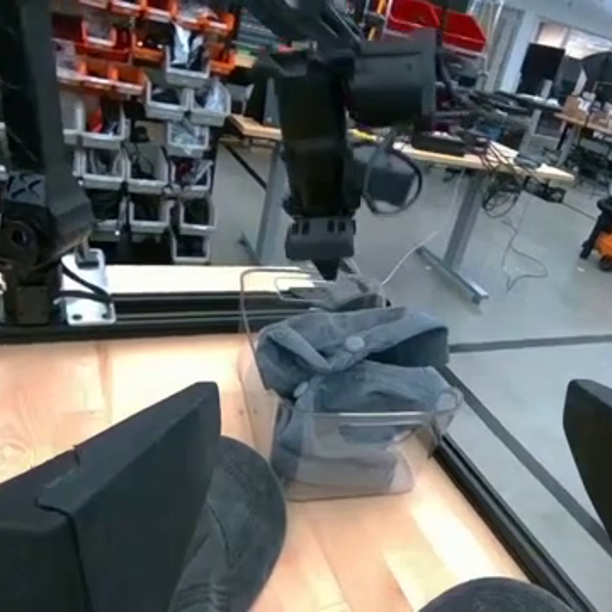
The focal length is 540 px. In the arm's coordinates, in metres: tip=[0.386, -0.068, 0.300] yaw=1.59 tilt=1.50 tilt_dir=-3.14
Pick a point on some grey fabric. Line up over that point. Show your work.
Grey fabric: pixel (237, 543)
Where the gripper would land: below the image
Error right in the image ≈ -0.031 m
Error up in the image ≈ 0.186 m
Image right, in the arm's axes = (cos(yaw), sin(yaw)) = (cos(1.59), sin(1.59)) = (-0.019, 1.000)
Image up, in the arm's axes = (-sin(yaw), cos(yaw)) = (-1.000, -0.019)
Move = error right × image right + error up × image up = -0.031 × (-0.019, 1.000) + 0.186 × (-1.000, -0.019) = (-0.185, -0.035) m
New position = tip + move = (0.386, -0.068) + (-0.185, -0.035) = (0.201, -0.103) m
Length of the move = √((-0.185)² + (-0.035)²) = 0.188 m
Lined up to begin with (within 0.02 m)? 0.188 ≥ 0.02, so no
